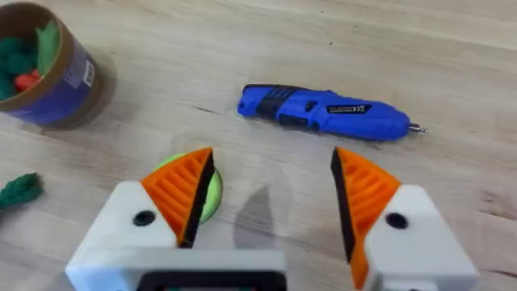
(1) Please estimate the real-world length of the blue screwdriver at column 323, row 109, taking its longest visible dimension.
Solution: It measures roughly 0.224m.
